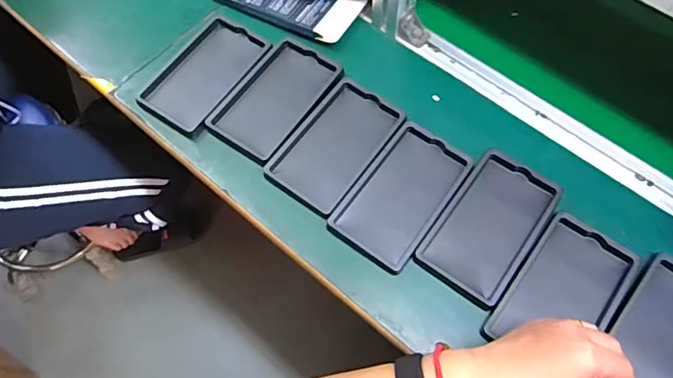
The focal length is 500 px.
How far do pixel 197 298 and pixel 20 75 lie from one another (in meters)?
0.63

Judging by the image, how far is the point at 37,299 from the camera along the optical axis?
1.19 metres

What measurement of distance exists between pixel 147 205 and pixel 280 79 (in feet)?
1.38

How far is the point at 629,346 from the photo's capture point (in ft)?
1.55

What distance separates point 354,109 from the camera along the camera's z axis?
598mm

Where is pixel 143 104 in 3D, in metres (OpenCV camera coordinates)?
(-0.230, -0.101, 0.598)

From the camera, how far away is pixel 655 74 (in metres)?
0.61

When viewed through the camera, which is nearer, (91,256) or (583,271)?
(583,271)

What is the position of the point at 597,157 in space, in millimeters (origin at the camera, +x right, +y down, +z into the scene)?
(304, -36, 584)

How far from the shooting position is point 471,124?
604 mm

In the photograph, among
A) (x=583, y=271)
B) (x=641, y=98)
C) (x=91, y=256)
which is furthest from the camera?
(x=91, y=256)

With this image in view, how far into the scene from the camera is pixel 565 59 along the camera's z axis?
690 millimetres

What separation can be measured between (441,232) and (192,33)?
0.41 meters

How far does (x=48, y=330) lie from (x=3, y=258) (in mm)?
193

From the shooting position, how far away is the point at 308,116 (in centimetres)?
58.9

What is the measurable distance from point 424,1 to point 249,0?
229 millimetres

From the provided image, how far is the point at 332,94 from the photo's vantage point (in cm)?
59.9

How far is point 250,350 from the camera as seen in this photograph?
1.22 m

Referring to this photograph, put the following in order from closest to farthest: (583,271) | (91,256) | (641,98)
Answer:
(583,271)
(641,98)
(91,256)

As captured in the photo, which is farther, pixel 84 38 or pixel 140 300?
pixel 140 300

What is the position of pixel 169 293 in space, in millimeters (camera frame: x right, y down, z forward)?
(-414, 259, 1244)

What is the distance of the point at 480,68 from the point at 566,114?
0.382 feet

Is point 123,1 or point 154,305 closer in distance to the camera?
point 123,1
